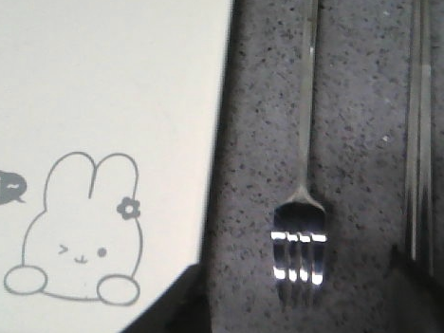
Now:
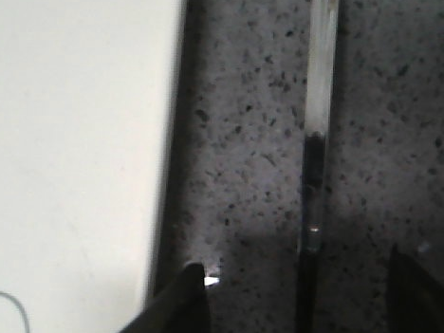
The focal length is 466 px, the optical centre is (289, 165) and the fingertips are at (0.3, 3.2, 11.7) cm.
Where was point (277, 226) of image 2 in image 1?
[287, 112]
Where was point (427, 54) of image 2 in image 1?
[369, 16]
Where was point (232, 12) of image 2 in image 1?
out of view
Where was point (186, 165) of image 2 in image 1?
[233, 80]
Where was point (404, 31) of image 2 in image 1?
[356, 5]
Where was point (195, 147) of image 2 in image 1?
[239, 71]
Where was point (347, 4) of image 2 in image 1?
out of view
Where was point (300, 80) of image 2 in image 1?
[298, 33]
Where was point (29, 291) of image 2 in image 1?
[139, 151]
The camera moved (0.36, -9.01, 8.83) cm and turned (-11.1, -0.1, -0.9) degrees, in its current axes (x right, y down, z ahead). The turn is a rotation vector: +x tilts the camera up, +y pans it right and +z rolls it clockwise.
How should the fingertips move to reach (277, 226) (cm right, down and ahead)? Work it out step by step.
Same point in image 1: (287, 112)
Lens distortion: small
Corrected for the turn = (287, 112) rotated by (11.1, 0.1, 0.9) degrees = (289, 17)
Disparity in y = 17 - 226 = -209 px
Pixels from centre = 17 - 165 = -148 px
Depth = (focal length * move down - pixels from centre * move ahead) / disparity = (466 * (-9.01) - (-148) * 8.83) / (-209) = (-4198.66 - (-1306.84)) / (-209) = -2891.82 / (-209) = 13.8 cm
Right of the camera = (x - centre x) * depth / focal length = (277 - 289) * 13.8 / 466 = -0.4 cm
Down from the camera = (y - centre y) * depth / focal length = (226 - 165) * 13.8 / 466 = 1.8 cm
Offset = (right, down, depth) - fingertips = (-0.4, 1.8, 13.8) - (0.3, 3.2, 11.7) = (-0.7, -1.4, 2.1) cm
Would the fingertips close on that exact spot? no
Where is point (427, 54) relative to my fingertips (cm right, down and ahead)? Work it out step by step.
Same point in image 1: (369, 16)
Lens distortion: small
Corrected for the turn = (369, 16) rotated by (11.1, 0.1, 0.9) degrees = (380, -90)
Disparity in y = -90 - 54 = -144 px
Pixels from centre = -90 - 165 = -255 px
Depth = (focal length * move down - pixels from centre * move ahead) / disparity = (466 * (-9.01) - (-255) * 8.83) / (-144) = (-4198.66 - (-2251.65)) / (-144) = -1947.01 / (-144) = 13.5 cm
Right of the camera = (x - centre x) * depth / focal length = (427 - 289) * 13.5 / 466 = 4.0 cm
Down from the camera = (y - centre y) * depth / focal length = (54 - 165) * 13.5 / 466 = -3.2 cm
Offset = (right, down, depth) - fingertips = (4.0, -3.2, 13.5) - (0.3, 3.2, 11.7) = (3.7, -6.4, 1.8) cm
Would the fingertips close on that exact spot? no
